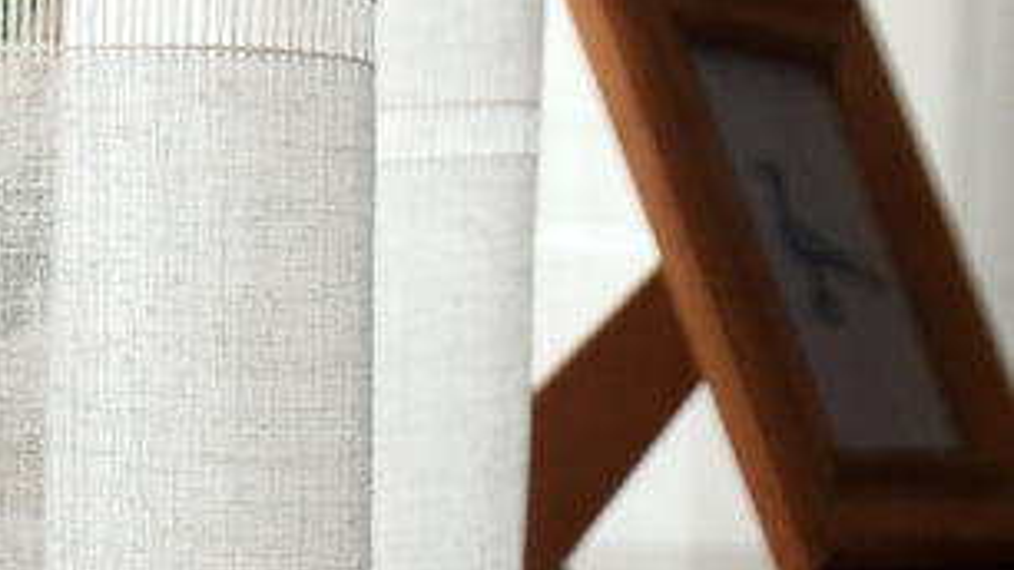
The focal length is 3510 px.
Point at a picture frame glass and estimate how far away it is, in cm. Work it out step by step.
Position in the image: (826, 250)
Endpoints: (733, 44), (912, 452)
Apparent span = √((912 - 733)² + (452 - 44)²) = 446 px
True span ≈ 14.0 cm
Distance from the camera = focal length · true span / apparent span = 3510 · 14.0 / 446 = 110.2 cm
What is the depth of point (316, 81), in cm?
76.1
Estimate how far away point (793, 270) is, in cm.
108.0
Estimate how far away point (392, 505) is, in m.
0.885
